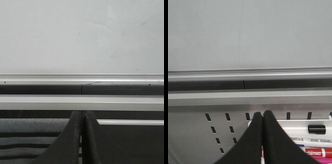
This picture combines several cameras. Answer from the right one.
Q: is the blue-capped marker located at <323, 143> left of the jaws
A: no
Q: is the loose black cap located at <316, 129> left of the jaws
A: no
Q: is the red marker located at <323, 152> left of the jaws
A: no
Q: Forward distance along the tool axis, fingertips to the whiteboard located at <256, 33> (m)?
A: 0.133 m
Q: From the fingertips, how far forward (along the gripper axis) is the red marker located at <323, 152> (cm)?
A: 12.4 cm
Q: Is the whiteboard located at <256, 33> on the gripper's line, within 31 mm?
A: no
